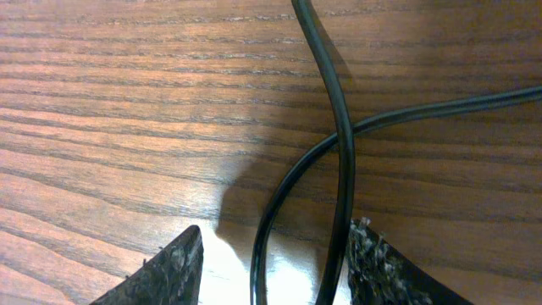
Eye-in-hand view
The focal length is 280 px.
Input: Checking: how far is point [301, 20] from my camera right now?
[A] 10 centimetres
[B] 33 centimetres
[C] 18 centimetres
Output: A
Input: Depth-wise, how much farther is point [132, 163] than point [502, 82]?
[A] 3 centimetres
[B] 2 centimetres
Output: A
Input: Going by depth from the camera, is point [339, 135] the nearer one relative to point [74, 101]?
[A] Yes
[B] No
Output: A
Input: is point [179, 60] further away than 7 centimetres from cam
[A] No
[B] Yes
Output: B
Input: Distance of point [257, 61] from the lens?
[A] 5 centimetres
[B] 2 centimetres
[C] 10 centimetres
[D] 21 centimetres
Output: C
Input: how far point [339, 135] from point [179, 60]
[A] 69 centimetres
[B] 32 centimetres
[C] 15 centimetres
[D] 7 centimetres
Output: D
